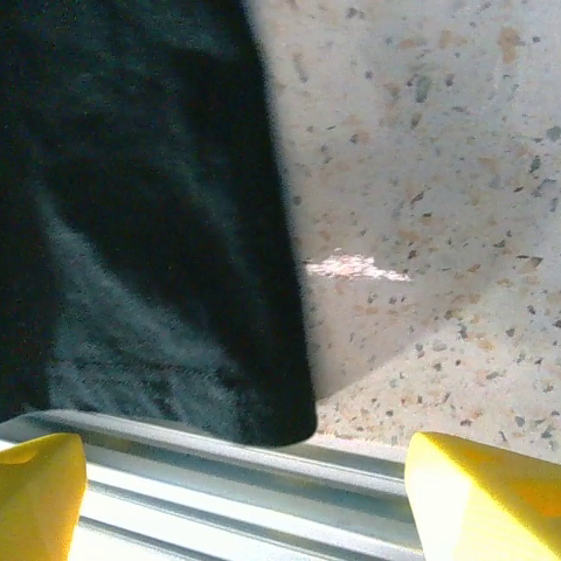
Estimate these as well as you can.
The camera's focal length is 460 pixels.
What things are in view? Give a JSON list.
["dark fabric", "speckled surface", "ridged metal strip", "yellow gripper fingers"]
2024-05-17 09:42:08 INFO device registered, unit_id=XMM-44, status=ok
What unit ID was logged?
The logged unit ID is XMM-44.
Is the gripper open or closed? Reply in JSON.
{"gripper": "open"}
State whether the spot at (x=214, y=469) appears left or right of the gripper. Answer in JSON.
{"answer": "left"}
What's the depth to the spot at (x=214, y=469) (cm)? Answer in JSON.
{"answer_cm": 18.0}
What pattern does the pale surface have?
Brown and grey speckles
